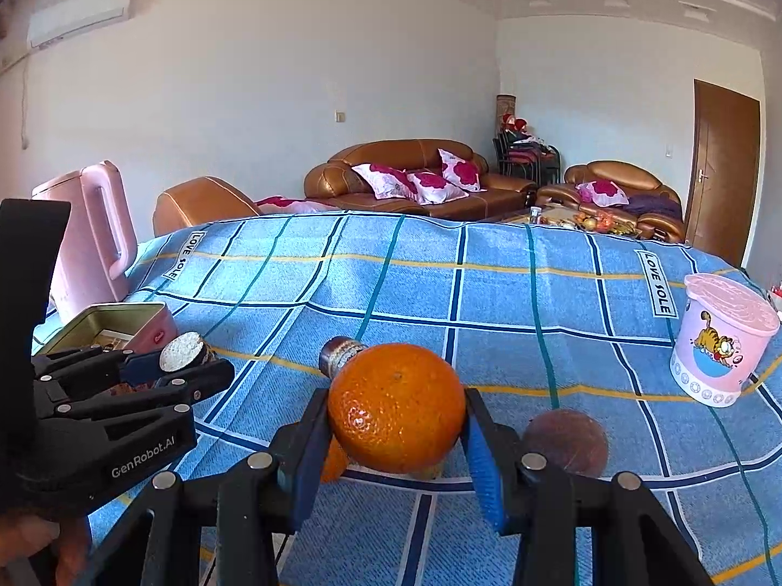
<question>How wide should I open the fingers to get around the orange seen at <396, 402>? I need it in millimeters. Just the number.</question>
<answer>45</answer>
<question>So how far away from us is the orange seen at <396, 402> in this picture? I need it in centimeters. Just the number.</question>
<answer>9.9</answer>
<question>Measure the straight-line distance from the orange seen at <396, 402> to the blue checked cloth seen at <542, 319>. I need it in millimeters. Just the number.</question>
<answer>233</answer>
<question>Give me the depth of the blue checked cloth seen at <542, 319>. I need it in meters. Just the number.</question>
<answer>0.287</answer>
